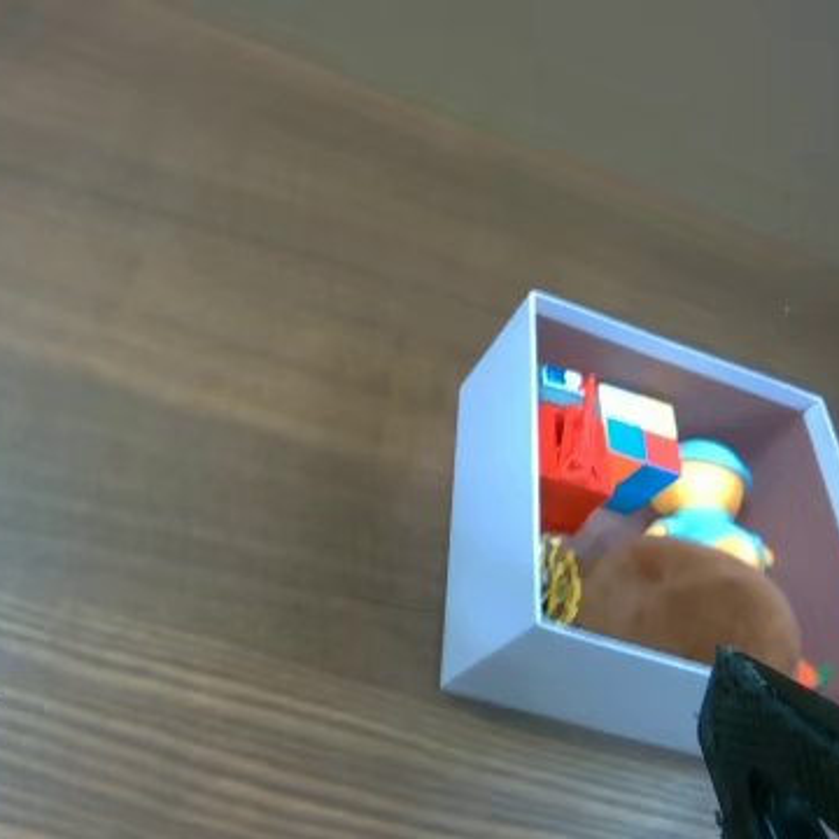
By how much should the gripper move forward to bring its tips level with the blue hat? Answer in a sentence.
The approach-axis offset between the TCP and the blue hat is 32.2 cm.
Please say whether the brown plush toy lies to the right of the robot's hand.
Yes
Determine whether the blue hat is positioned to the right of the gripper in the frame.
Yes
How far does the hand have to reach forward to get level with the brown plush toy? Answer in a sentence.
Projected onto the approach axis, the distance from the fingertips to the brown plush toy comes to 20.3 cm.
